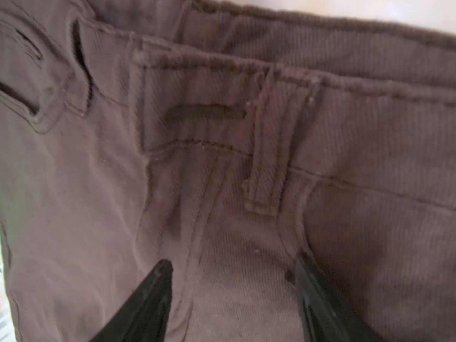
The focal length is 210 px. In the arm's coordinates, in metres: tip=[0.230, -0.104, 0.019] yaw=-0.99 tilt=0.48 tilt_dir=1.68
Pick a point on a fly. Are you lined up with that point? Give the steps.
Fly: at (205, 215)
Where the gripper would land: (238, 266)
Offset right in the image ≈ -0.017 m
Offset up in the image ≈ 0.021 m
Image right, in the arm's axes = (cos(yaw), sin(yaw)) = (cos(-0.99), sin(-0.99)) = (0.549, -0.836)
Image up, in the arm's axes = (-sin(yaw), cos(yaw)) = (0.836, 0.549)
Move = offset right * image right + offset up * image up = -0.017 * (0.549, -0.836) + 0.021 * (0.836, 0.549) = (0.008, 0.026) m
New position = tip + move = (0.230, -0.104) + (0.008, 0.026) = (0.238, -0.078) m
Length of the move = sqrt(0.008^2 + 0.026^2) = 0.027 m
Lined up (within 0.02 m)? 0.027 >= 0.02, so no
